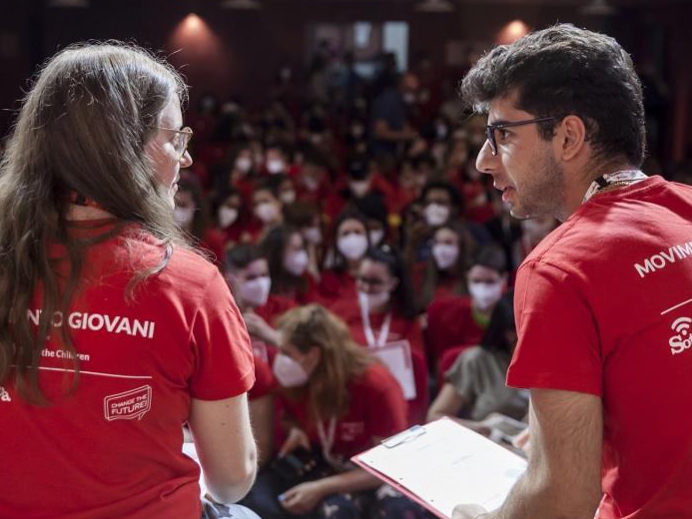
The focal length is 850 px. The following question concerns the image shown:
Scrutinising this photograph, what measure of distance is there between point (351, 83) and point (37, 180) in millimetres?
14892

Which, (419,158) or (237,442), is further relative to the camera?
(419,158)

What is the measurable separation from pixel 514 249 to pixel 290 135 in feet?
19.9

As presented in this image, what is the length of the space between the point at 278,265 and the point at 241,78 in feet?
37.5

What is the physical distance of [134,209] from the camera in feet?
4.43

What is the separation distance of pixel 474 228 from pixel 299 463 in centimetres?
328

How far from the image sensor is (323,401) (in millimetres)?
3602

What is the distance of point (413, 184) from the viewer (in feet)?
31.0

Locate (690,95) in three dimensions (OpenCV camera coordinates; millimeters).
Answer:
(6027, -2876, 14690)

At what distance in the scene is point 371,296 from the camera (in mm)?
4749

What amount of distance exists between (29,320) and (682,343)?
3.21 ft

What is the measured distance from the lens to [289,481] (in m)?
3.60

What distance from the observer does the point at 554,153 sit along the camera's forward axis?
1461 millimetres

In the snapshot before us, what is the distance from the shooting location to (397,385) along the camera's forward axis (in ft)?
12.2

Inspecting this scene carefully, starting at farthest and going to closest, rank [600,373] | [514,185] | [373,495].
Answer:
1. [373,495]
2. [514,185]
3. [600,373]

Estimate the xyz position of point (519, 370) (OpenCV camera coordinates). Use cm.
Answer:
(26, 16, 125)

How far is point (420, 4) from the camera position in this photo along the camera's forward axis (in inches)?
552

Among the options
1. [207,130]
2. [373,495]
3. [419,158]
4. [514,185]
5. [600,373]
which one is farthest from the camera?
[207,130]

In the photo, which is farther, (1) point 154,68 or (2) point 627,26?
(2) point 627,26

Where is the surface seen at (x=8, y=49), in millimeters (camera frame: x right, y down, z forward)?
(-5857, -3649, 15115)

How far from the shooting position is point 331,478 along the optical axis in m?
3.51

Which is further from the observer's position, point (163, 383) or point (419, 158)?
point (419, 158)

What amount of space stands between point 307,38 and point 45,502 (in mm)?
15184
